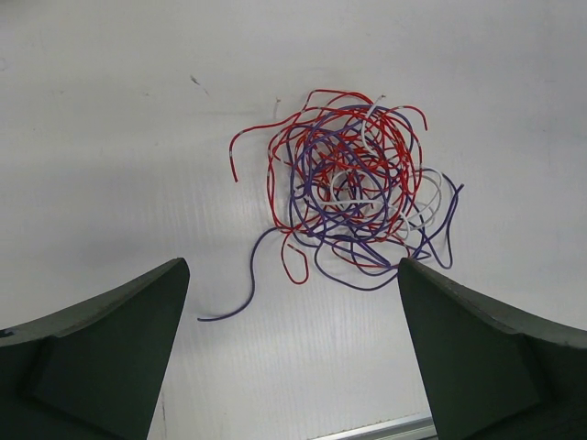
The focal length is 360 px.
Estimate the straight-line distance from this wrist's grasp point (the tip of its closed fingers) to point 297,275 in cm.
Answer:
12.0

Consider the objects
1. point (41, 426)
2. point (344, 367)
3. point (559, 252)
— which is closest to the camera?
point (41, 426)

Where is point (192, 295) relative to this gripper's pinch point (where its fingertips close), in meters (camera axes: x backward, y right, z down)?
(-0.106, -0.063, 0.028)

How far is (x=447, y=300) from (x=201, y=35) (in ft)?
0.772

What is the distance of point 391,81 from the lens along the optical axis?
10.73 inches

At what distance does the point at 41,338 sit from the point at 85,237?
7.46 inches

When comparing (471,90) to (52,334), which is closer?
(52,334)

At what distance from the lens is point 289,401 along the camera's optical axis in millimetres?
274

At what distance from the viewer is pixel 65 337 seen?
7.4 cm

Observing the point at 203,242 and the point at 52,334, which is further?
the point at 203,242

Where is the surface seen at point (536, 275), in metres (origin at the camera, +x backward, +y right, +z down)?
(-0.307, 0.221, 0.038)

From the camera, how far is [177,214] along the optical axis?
0.250 m

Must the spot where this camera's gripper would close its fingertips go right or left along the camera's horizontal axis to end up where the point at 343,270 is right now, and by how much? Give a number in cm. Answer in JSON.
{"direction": "right", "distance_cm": 4.7}

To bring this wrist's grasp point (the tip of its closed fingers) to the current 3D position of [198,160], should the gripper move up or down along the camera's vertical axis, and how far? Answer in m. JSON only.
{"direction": "up", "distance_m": 0.066}

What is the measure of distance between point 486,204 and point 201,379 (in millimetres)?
265

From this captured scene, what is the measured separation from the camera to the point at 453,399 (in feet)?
0.320

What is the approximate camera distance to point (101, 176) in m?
0.240

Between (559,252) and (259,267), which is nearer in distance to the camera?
(259,267)

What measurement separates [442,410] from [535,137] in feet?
0.952

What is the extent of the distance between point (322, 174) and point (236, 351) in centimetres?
14.3

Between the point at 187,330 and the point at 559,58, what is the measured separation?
15.02 inches

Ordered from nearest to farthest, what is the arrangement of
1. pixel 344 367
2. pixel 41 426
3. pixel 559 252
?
pixel 41 426 < pixel 344 367 < pixel 559 252

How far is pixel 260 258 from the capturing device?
262 mm

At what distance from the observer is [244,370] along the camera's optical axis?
26.6 cm

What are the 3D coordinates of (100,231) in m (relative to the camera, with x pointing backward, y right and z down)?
(-0.242, -0.123, 0.000)

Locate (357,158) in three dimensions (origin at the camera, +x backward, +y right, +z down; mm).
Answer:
(-258, 53, -53)

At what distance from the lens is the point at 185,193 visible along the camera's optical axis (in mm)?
250
